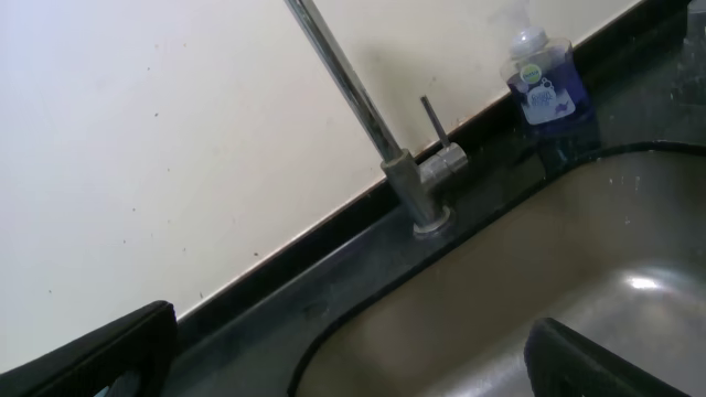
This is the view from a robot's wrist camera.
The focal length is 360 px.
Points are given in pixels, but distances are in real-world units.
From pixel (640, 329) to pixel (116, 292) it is 621 mm.
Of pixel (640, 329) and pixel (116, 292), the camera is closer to pixel (640, 329).
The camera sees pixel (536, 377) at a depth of 94 mm.
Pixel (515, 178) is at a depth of 401 mm.
